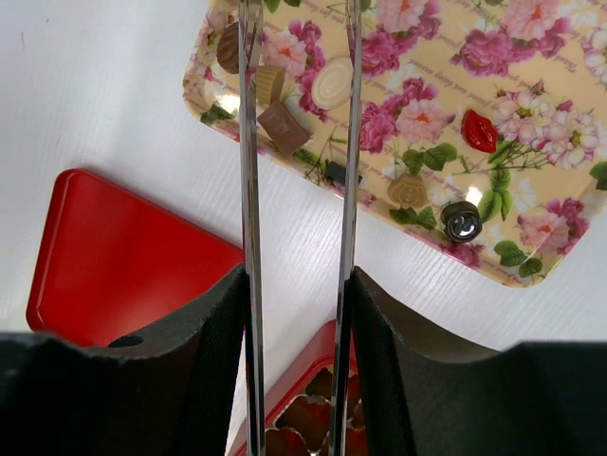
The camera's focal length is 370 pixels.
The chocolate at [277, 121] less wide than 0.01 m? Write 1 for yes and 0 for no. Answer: 0
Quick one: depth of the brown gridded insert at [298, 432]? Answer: 0.298 m
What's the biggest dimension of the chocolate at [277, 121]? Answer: 0.035 m
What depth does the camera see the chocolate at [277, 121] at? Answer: 0.260 m
